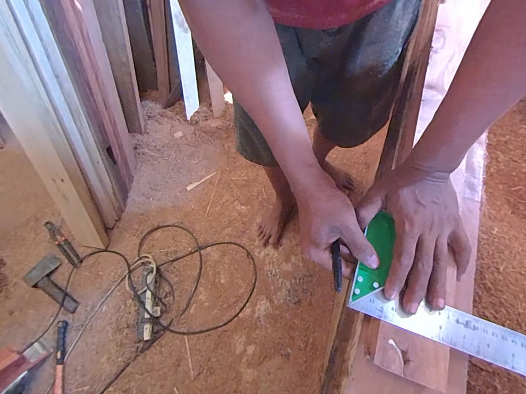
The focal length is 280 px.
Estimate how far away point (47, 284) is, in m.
1.014
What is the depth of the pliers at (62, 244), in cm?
107.9
